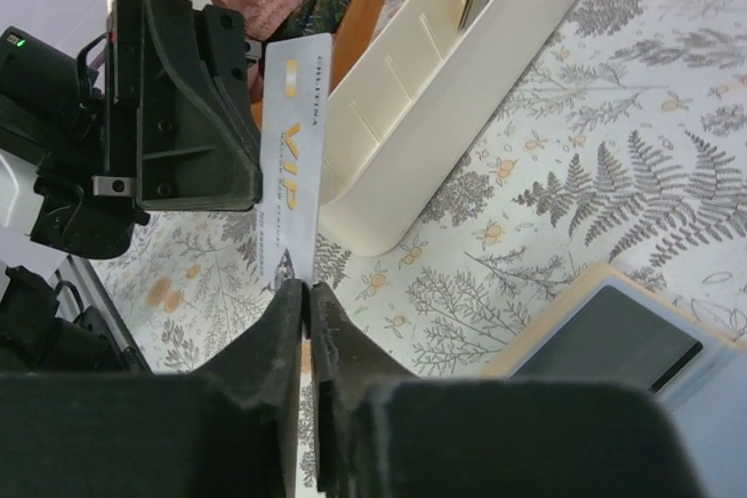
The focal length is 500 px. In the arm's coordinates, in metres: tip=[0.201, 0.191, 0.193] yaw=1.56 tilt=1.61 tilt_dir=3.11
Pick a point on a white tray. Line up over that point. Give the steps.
White tray: pixel (424, 133)
Spot straight below the gripper: (516, 458)
Offset right in the picture ~ 0.010 m, after correcting for the viewing angle (in raw pixels, the point is left of the landing spot)
Offset up in the picture ~ 0.215 m
Picture right, in the arm's axes = (cos(yaw), sin(yaw)) = (cos(1.56), sin(1.56)) = (0.011, 1.000)
Picture up, in the arm's axes = (-sin(yaw), cos(yaw)) = (-1.000, 0.011)
Move = offset right * picture right + offset up * picture up = 0.010 * (0.011, 1.000) + 0.215 * (-1.000, 0.011) = (-0.215, 0.012) m
New position = tip + move = (0.201, 0.191) + (-0.215, 0.012) = (-0.014, 0.203) m
Length of the move = sqrt((-0.215)**2 + 0.012**2) = 0.215 m
Lined up before the move (within 0.02 m)? 0.215 >= 0.02, so no
